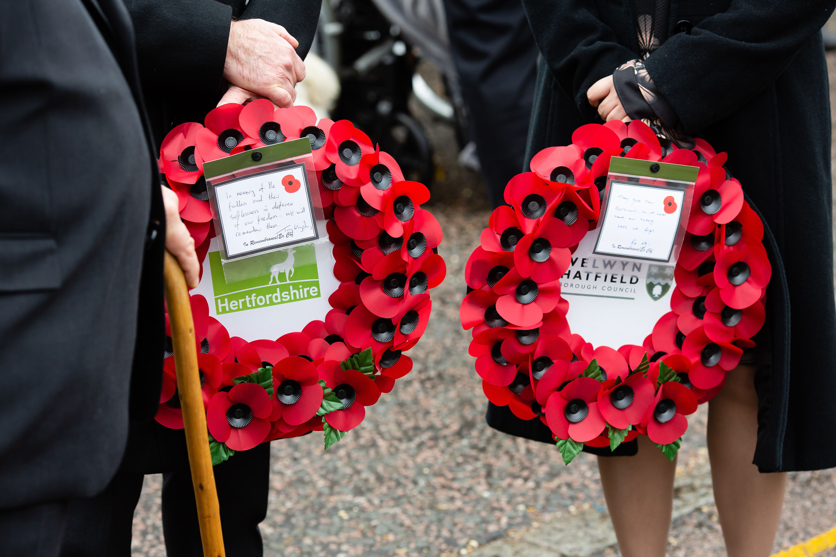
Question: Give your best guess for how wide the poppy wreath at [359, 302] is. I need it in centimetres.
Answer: 39.4 centimetres.

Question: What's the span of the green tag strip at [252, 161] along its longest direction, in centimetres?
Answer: 13.3 centimetres.

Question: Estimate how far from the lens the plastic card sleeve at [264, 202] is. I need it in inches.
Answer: 58.8 inches.

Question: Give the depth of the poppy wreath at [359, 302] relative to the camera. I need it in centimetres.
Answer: 156.4 centimetres.

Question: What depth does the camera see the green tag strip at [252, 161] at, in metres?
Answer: 1.492 metres.

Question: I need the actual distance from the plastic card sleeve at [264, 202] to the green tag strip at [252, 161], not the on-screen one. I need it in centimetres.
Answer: 5.2 centimetres.

